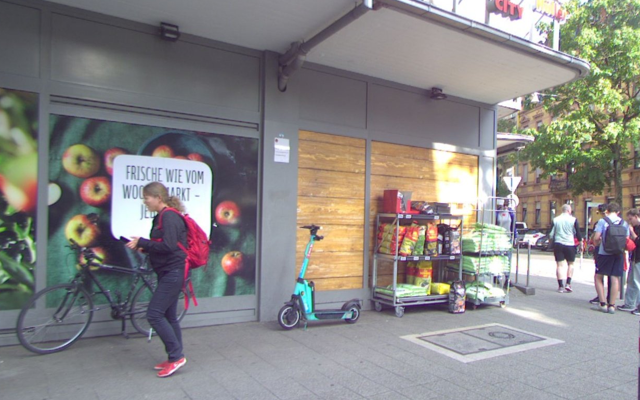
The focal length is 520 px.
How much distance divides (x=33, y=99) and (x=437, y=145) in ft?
18.3

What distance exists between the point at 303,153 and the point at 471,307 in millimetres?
3494

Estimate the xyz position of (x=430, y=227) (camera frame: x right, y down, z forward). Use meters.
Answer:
(1.62, 0.39, 7.45)

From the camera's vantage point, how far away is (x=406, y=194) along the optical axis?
24.7 ft

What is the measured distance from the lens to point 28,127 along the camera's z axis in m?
5.49

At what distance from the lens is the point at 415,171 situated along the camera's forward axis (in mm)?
8131

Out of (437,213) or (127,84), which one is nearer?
(127,84)

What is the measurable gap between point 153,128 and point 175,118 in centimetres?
30

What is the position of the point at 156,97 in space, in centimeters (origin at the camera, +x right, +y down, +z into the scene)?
(-185, -112, 614)

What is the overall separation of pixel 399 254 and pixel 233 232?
2.32m

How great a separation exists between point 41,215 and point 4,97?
3.84 ft

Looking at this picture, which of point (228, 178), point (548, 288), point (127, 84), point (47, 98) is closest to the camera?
point (47, 98)

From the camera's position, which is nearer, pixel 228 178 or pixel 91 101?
pixel 91 101

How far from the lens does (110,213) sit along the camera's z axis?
5.88 m

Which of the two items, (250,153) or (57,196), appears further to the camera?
(250,153)

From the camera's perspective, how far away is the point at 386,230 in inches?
294

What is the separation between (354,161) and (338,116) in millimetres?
654

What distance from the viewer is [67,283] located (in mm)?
5114

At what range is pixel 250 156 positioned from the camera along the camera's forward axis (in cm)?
664

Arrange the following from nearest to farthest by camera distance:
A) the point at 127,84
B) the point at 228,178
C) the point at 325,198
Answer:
the point at 127,84 → the point at 228,178 → the point at 325,198

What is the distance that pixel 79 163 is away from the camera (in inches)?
225

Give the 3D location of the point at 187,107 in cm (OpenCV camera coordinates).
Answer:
(-155, -104, 630)

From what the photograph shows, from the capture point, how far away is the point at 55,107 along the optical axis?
18.4 ft
